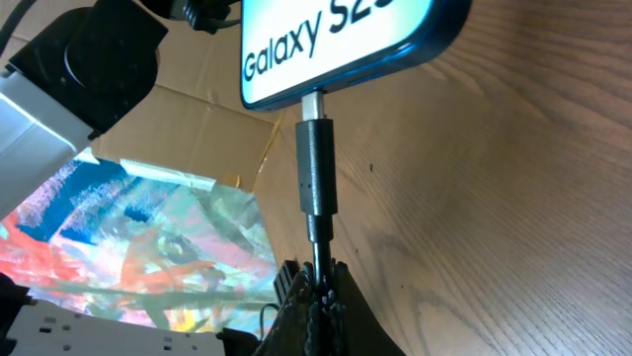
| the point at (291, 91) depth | 8.4 cm |
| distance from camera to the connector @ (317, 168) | 8.7 cm |
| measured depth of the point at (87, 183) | 80.4 cm |
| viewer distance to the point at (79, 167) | 78.1 cm |
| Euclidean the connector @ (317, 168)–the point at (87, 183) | 91.8 cm |
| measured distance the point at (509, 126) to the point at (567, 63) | 6.6 cm |
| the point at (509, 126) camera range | 30.6 cm |
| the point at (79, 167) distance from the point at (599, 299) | 96.2 cm |
